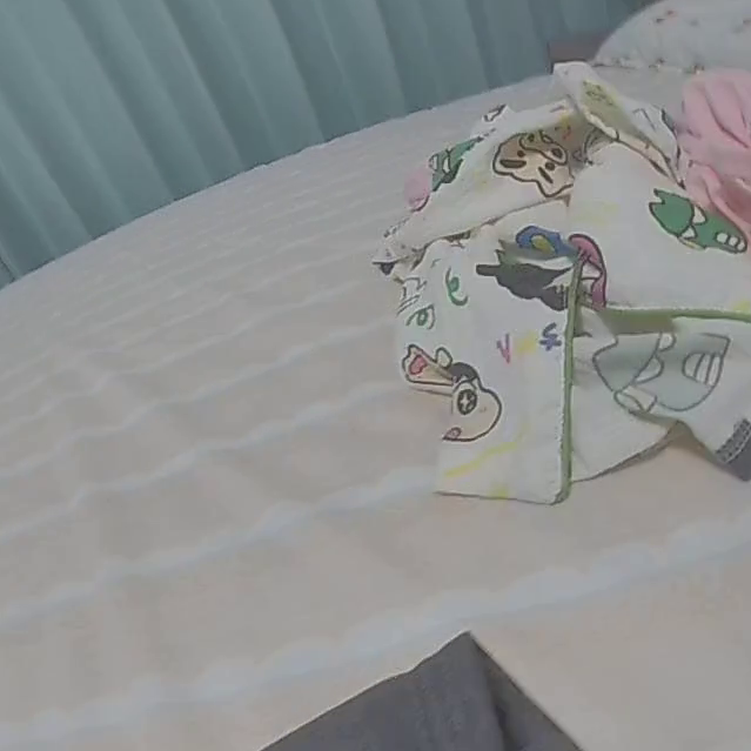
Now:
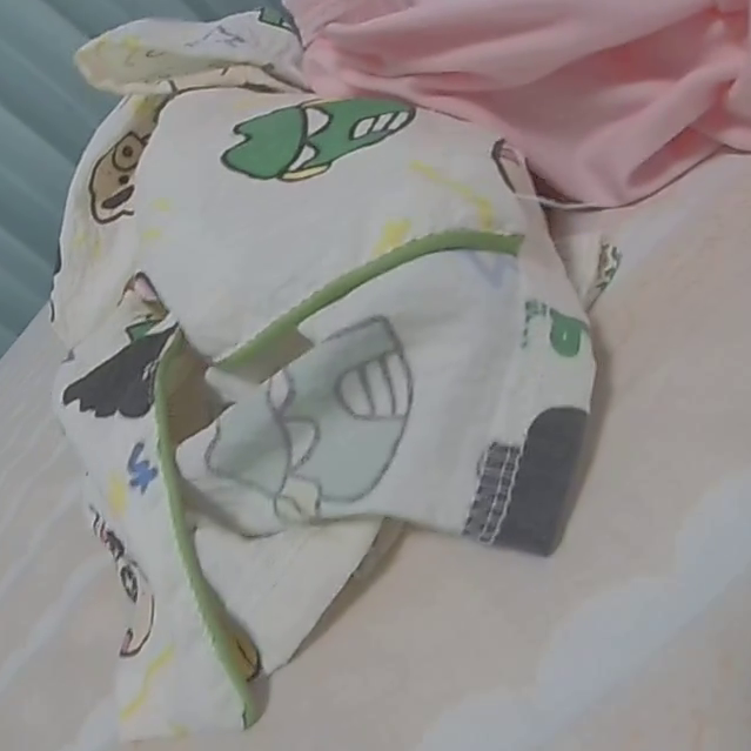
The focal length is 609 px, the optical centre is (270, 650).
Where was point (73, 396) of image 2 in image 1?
[488, 272]
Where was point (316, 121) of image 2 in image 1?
[698, 217]
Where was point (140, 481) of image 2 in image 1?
[548, 343]
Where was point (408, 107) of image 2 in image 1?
[744, 239]
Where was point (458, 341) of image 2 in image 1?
[748, 368]
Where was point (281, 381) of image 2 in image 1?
[667, 338]
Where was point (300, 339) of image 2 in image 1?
[670, 323]
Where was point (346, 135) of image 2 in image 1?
[713, 235]
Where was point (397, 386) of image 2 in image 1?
[712, 371]
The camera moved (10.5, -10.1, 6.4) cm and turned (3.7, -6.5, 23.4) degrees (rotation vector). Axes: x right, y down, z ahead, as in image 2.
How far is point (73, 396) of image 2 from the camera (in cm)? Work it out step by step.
Same point in image 1: (488, 272)
Lens distortion: too large to triangulate
Depth ≈ 16.4 cm
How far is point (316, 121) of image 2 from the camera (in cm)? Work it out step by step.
Same point in image 1: (698, 217)
Lens distortion: too large to triangulate
Depth ≈ 12.2 cm
